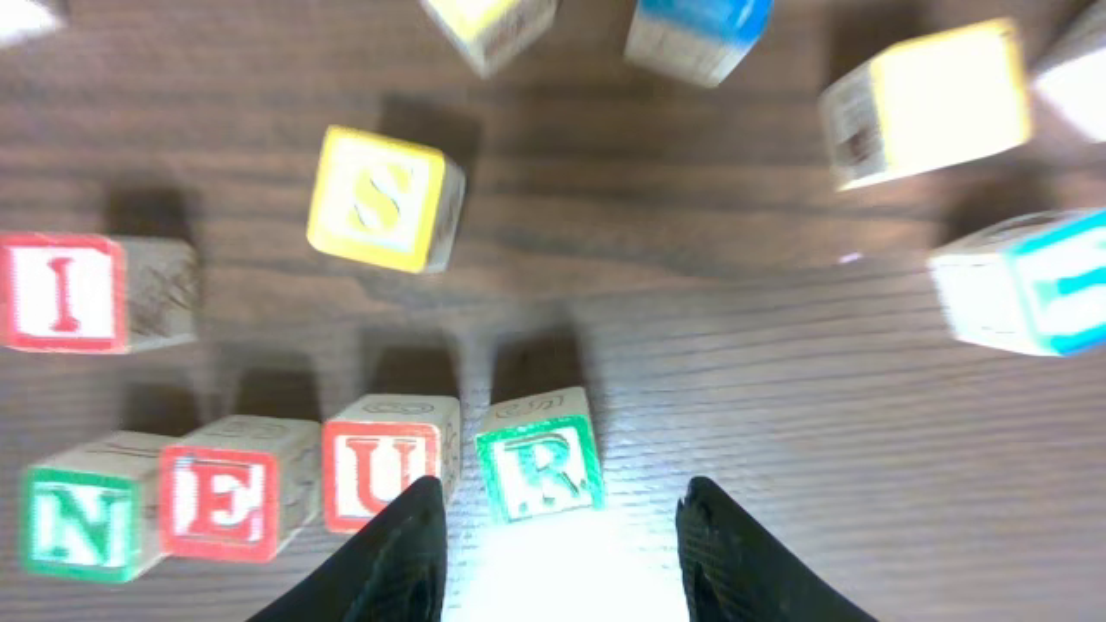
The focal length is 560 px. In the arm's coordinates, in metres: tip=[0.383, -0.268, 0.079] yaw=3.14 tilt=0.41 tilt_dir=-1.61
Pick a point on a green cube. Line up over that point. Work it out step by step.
Green cube: at (536, 439)
Spot straight below the gripper: (549, 433)
Offset right in the image ~ -0.004 m
Offset up in the image ~ -0.002 m
Image right, in the arm's axes = (cos(yaw), sin(yaw)) = (cos(3.14), sin(3.14)) = (-1.000, 0.002)
Image up, in the arm's axes = (-sin(yaw), cos(yaw)) = (-0.002, -1.000)
Move = offset right * image right + offset up * image up = -0.004 * (-1.000, 0.002) + (-0.002) * (-0.002, -1.000) = (0.004, 0.002) m
Goal = tip + move = (0.383, -0.268) + (0.004, 0.002) = (0.387, -0.266) m
Distance to move = sqrt(0.004**2 + 0.002**2) = 0.004 m
Already lined up (within 0.02 m)? 0.004 < 0.02, so yes
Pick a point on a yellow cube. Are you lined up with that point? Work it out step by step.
Yellow cube: at (389, 184)
Spot straight below the gripper: (549, 433)
Offset right in the image ~ -0.041 m
Offset up in the image ~ 0.062 m
Image right, in the arm's axes = (cos(yaw), sin(yaw)) = (cos(3.14), sin(3.14)) = (-1.000, 0.002)
Image up, in the arm's axes = (-sin(yaw), cos(yaw)) = (-0.002, -1.000)
Move = offset right * image right + offset up * image up = -0.041 * (-1.000, 0.002) + 0.062 * (-0.002, -1.000) = (0.041, -0.062) m
Goal = tip + move = (0.383, -0.268) + (0.041, -0.062) = (0.424, -0.330) m
Distance to move = sqrt(0.041**2 + (-0.062)**2) = 0.074 m
Lined up (within 0.02 m)? 0.074 >= 0.02, so no
